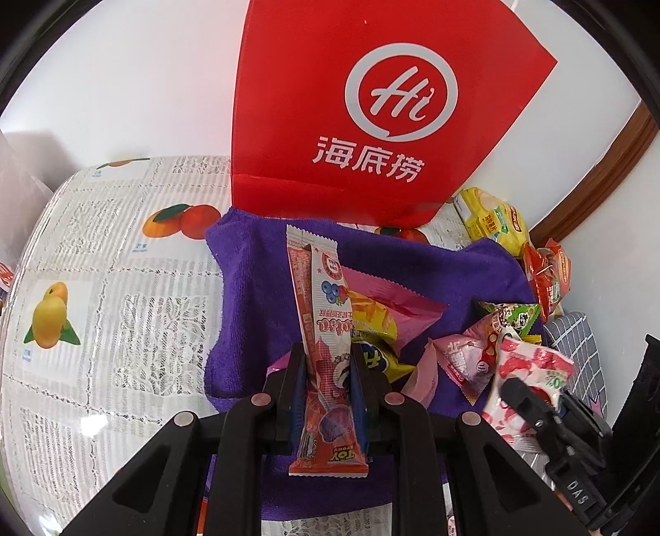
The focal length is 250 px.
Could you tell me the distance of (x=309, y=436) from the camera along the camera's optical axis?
9.5 cm

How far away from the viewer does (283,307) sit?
0.188m

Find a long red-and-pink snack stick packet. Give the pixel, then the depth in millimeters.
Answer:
[320,297], 107 millimeters

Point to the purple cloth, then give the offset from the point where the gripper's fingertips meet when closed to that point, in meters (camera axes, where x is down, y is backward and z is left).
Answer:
(256, 289), offset (-0.033, -0.042, 0.048)

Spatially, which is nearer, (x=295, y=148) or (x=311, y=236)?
(x=311, y=236)

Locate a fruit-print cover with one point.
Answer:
(103, 289)

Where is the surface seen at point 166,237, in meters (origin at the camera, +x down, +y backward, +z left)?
(-0.046, -0.200, 0.148)

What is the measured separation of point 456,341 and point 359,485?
0.145m

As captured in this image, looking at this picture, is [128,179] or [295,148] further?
[128,179]

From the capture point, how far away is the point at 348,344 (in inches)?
4.27

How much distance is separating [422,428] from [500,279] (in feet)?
0.922

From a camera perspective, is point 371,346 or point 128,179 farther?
point 128,179

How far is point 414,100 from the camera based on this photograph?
0.135 m

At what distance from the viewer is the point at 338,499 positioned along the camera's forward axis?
0.111m

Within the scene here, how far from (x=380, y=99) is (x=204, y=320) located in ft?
0.670

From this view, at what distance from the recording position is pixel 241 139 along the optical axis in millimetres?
160

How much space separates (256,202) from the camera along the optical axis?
8.69 inches

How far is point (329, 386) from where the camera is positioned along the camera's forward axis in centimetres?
10.2

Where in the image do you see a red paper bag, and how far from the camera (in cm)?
(371, 107), 14.2 cm

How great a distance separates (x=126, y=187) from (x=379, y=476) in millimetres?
373

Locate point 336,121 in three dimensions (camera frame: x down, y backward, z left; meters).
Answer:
(-0.117, -0.152, -0.008)
